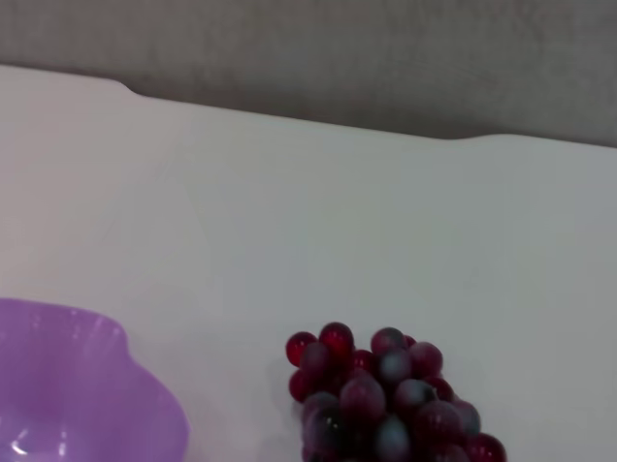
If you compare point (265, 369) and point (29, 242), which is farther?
point (29, 242)

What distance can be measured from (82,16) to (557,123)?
487 millimetres

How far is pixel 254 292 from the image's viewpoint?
0.379 m

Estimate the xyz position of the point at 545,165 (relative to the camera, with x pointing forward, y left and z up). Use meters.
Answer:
(0.487, -0.196, 0.054)

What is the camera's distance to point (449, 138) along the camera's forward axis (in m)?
0.548

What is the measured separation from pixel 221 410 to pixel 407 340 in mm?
105

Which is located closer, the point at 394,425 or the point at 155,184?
the point at 394,425

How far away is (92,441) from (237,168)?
0.270 m

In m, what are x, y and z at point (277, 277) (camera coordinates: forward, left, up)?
(0.390, 0.020, -0.031)

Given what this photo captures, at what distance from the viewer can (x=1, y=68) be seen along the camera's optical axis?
0.702 metres

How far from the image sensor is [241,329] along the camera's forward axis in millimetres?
354

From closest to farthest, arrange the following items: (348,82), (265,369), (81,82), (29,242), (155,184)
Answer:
(265,369), (29,242), (155,184), (348,82), (81,82)

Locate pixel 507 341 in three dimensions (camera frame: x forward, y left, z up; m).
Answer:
(0.340, -0.115, -0.064)

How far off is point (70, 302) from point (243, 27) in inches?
12.20

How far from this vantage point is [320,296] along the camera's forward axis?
0.374 metres

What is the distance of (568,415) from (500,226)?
6.31 inches

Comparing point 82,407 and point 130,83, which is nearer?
point 82,407

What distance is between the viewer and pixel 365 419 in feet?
0.795

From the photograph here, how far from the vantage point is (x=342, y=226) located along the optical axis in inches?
17.04

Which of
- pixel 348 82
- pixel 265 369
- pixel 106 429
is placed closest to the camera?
pixel 106 429

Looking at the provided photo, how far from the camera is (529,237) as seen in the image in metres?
0.414

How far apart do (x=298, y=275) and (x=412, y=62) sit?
23.4cm

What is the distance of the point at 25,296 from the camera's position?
1.260ft
